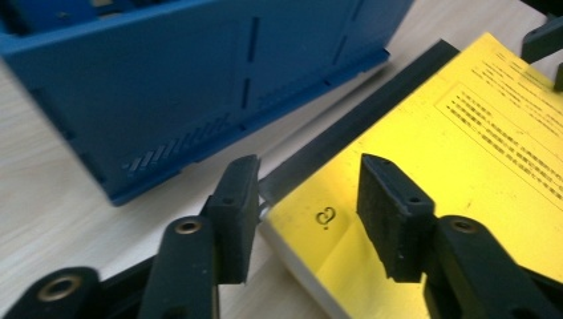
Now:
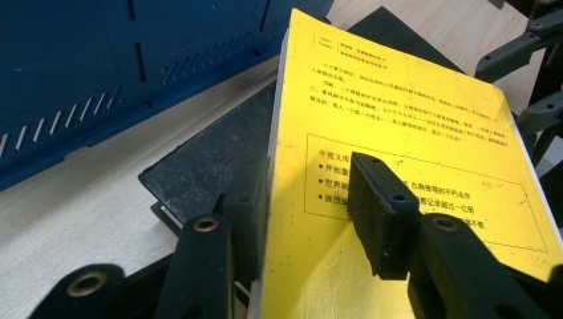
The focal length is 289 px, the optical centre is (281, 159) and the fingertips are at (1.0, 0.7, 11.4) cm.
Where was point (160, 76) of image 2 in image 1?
[255, 104]
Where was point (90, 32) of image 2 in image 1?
[221, 72]
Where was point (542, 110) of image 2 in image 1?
out of view
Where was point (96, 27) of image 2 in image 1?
[225, 68]
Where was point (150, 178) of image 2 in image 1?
[263, 187]
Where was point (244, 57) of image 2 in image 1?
[317, 87]
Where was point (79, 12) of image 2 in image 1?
[218, 58]
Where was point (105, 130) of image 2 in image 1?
[208, 150]
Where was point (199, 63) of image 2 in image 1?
[284, 92]
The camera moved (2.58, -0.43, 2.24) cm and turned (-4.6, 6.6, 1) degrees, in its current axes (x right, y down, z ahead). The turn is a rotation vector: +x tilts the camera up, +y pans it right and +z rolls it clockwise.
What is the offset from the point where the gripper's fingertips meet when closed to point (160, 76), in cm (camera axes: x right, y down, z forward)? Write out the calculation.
Match in image 1: (255, 104)
Lens distortion: small
Without the rotation = (255, 104) rotated by (4.6, -6.6, -1) degrees = (219, 79)
Parallax in x = 219 - 160 = 59 px
Pixels from centre = 219 - 281 = -62 px
Depth = (focal length · move right - pixels from centre · move ahead) / parallax = (289 · 2.58 - (-62) · 2.24) / 59 = (745.62 - (-138.88)) / 59 = 884.5 / 59 = 15.0 cm
Right of the camera = (x - centre x) · depth / focal length = (160 - 281) · 15.0 / 289 = -6.3 cm
Down from the camera = (y - centre y) · depth / focal length = (76 - 159) · 15.0 / 289 = -4.3 cm
From the fingertips = (right, down, depth) - fingertips = (-6.3, -4.3, 15.0) - (1.0, 0.7, 11.4) = (-7.3, -5.0, 3.6) cm
Would the fingertips close on that exact spot? no
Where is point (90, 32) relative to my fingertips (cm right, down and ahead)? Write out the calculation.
Match in image 1: (221, 72)
Lens distortion: small
Without the rotation = (221, 72) rotated by (4.6, -6.6, -1) degrees = (181, 44)
Parallax in x = 181 - 90 = 91 px
Pixels from centre = 181 - 281 = -100 px
Depth = (focal length · move right - pixels from centre · move ahead) / parallax = (289 · 2.58 - (-100) · 2.24) / 91 = (745.62 - (-224)) / 91 = 969.62 / 91 = 10.7 cm
Right of the camera ≈ -7.2 cm
Down from the camera ≈ -4.8 cm
From the fingertips = (right, down, depth) - fingertips = (-7.2, -4.8, 10.7) - (1.0, 0.7, 11.4) = (-8.2, -5.5, -0.7) cm
Would the fingertips close on that exact spot? no
